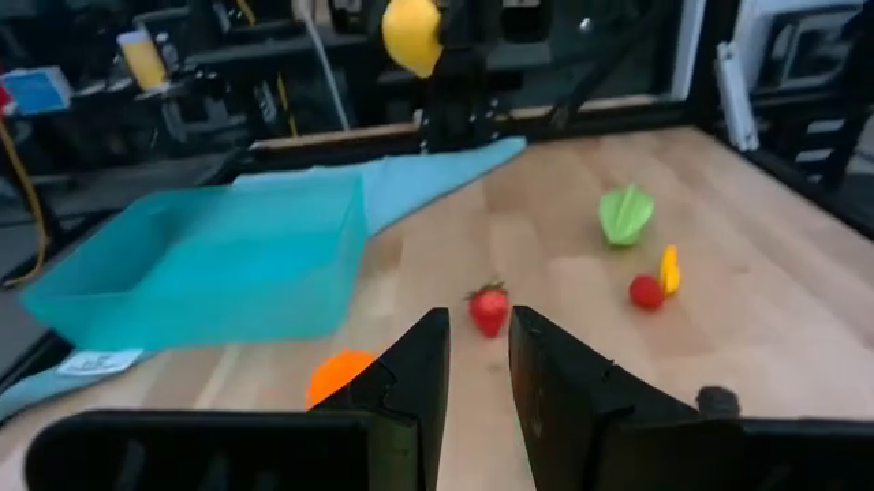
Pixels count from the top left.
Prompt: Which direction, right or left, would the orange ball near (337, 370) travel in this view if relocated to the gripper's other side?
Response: right

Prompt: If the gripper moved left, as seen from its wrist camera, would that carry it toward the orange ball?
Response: yes

